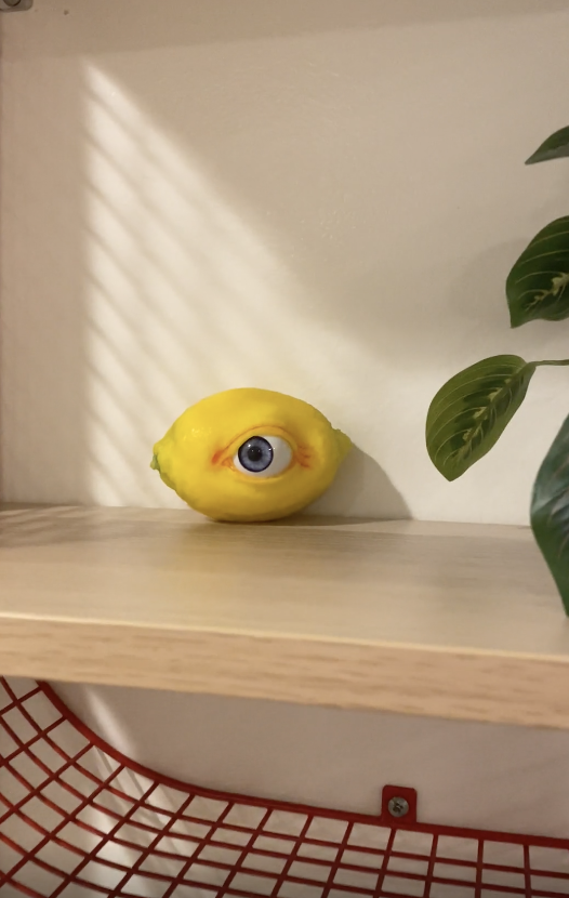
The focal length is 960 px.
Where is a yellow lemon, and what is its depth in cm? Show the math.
Location: (249, 456)
Edges: (151, 462), (348, 449)
Size in pixels = √((348 − 151)² + (462 − 449)²) = 197 px
Real size ≈ 9.7 cm
Distance = focal length × real size ÷ size in pixels = 960 × 9.7 ÷ 197 = 47.3 cm
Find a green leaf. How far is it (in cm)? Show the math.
Location: (475, 411)
Edges: (434, 464), (518, 356)
Size in pixels = √((518 − 434)² + (464 − 356)²) = 137 px
Real size ≈ 5.8 cm
Distance = focal length × real size ÷ size in pixels = 960 × 5.8 ÷ 137 = 40.6 cm
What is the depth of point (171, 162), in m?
0.531
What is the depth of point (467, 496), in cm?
50.5
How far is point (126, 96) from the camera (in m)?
0.535
